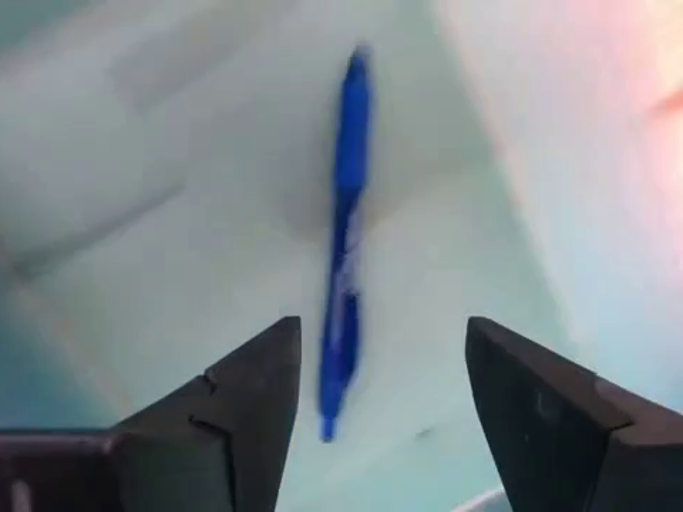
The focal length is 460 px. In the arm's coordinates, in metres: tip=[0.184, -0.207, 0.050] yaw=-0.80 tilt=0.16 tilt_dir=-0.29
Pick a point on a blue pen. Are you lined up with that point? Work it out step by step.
Blue pen: pixel (346, 243)
Where the gripper would land: (354, 268)
Gap right in the picture ≈ -0.003 m
Gap up in the picture ≈ 0.010 m
Picture right, in the arm's axes = (cos(yaw), sin(yaw)) = (cos(-0.80), sin(-0.80)) = (0.697, -0.717)
Picture up, in the arm's axes = (-sin(yaw), cos(yaw)) = (0.717, 0.697)
Move = gap right * picture right + gap up * picture up = -0.003 * (0.697, -0.717) + 0.010 * (0.717, 0.697) = (0.005, 0.009) m
Goal = tip + move = (0.184, -0.207) + (0.005, 0.009) = (0.189, -0.198) m
Distance to move = sqrt(0.005^2 + 0.009^2) = 0.010 m
Lined up (within 0.02 m)? 0.010 < 0.02, so yes
